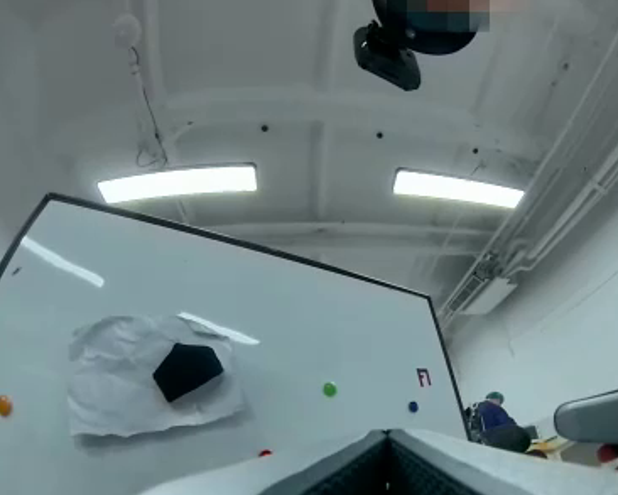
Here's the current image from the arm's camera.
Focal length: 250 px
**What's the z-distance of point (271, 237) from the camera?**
10.3 feet

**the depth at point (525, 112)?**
6.6 feet

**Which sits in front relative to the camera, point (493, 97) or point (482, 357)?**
point (493, 97)

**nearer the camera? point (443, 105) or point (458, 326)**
point (443, 105)

